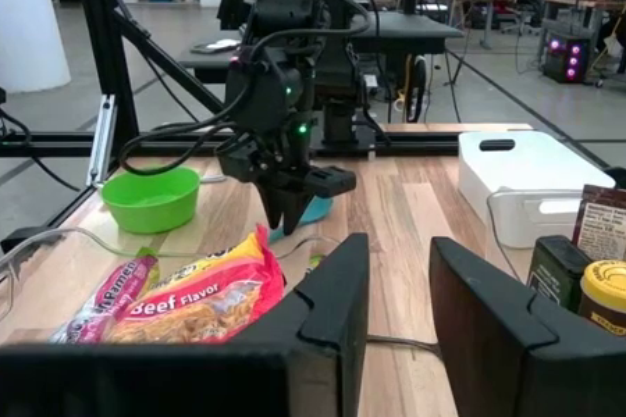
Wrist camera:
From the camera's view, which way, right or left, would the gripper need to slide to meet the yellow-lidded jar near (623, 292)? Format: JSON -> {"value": "right"}
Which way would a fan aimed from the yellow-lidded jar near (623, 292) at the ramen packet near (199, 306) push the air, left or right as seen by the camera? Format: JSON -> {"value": "left"}
